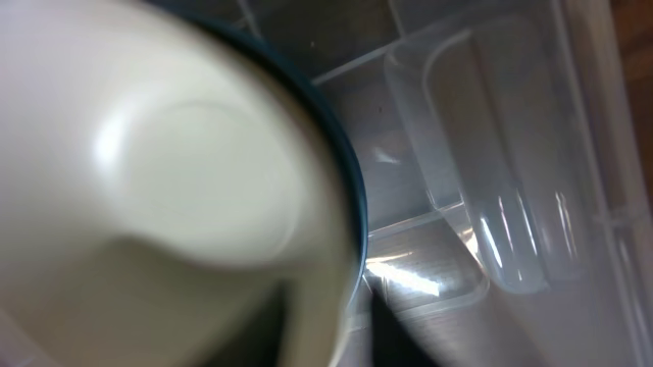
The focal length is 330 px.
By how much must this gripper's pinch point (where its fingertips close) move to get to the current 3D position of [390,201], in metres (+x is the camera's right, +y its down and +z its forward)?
(0.043, -0.023, 0.116)

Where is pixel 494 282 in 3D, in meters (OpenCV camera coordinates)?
(0.114, 0.067, 0.219)

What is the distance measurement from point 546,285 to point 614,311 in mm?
47

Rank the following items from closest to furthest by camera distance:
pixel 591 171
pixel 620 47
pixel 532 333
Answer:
pixel 620 47 → pixel 591 171 → pixel 532 333

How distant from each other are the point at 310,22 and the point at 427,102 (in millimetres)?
79

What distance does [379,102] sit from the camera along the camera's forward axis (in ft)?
0.63

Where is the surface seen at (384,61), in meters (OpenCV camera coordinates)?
(0.034, -0.067, 0.185)

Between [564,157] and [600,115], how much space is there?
0.089 feet

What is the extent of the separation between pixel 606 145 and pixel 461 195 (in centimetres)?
8.1

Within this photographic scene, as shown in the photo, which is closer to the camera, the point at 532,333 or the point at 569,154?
the point at 569,154

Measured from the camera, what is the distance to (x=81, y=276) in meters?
0.17

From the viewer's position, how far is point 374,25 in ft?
0.59

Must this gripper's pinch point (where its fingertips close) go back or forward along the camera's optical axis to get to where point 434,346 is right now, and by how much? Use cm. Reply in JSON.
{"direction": "back", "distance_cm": 3.7}

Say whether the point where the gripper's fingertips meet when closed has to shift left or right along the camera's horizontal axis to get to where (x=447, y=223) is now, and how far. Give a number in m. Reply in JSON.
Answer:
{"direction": "right", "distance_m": 0.079}

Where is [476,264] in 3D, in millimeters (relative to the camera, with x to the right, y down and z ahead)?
(101, 54, 217)

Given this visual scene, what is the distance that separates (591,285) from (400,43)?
196 millimetres

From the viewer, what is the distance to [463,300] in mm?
227

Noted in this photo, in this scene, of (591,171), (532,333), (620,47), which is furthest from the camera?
(532,333)

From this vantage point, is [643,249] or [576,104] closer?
[576,104]

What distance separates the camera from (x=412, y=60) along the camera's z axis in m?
0.18

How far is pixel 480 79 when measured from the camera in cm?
18.1

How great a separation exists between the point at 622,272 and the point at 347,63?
214mm

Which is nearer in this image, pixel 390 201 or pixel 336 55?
pixel 336 55

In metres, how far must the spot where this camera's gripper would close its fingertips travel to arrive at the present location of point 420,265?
0.14

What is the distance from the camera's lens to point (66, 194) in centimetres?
16.2

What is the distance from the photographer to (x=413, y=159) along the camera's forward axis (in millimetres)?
200

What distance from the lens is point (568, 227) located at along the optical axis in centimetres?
20.1
